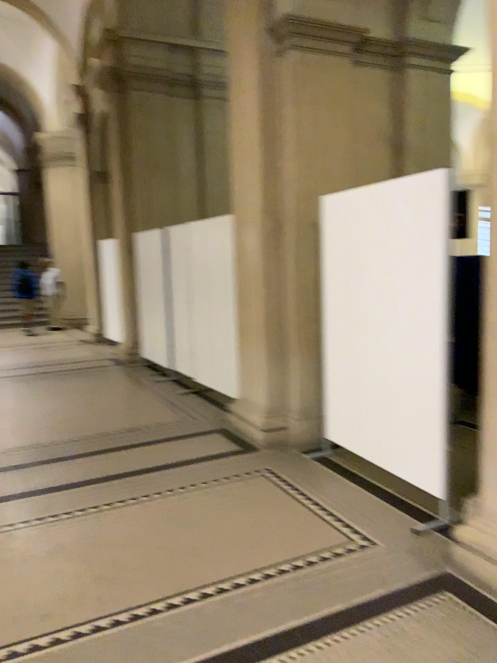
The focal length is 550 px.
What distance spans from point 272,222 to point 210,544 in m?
2.44

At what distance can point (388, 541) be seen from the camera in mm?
2881

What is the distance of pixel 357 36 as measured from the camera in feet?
14.2

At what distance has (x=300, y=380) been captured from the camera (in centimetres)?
434

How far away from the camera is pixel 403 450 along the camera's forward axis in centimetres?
330

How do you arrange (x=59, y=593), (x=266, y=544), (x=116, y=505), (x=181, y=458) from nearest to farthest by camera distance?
(x=59, y=593) < (x=266, y=544) < (x=116, y=505) < (x=181, y=458)

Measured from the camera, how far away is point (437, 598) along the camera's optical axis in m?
2.42

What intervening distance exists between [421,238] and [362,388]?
43.3 inches

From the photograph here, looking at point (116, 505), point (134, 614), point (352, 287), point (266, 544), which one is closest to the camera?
point (134, 614)

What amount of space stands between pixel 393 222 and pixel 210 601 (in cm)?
222

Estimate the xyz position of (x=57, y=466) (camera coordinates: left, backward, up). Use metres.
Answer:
(1.42, -4.07, -1.01)

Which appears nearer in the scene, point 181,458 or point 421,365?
point 421,365

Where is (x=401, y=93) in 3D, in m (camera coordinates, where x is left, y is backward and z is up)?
(-1.27, -4.61, 1.98)

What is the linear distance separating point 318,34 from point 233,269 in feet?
6.22

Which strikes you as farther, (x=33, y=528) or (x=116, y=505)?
(x=116, y=505)

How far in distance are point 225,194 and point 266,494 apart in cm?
265

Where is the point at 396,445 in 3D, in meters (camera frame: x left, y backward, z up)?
(-0.90, -3.36, -0.71)

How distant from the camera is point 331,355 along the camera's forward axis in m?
3.94

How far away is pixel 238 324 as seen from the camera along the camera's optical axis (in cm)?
457

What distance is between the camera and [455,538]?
2.61 m

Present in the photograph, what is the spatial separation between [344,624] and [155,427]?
2.93 m

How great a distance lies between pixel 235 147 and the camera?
439 cm
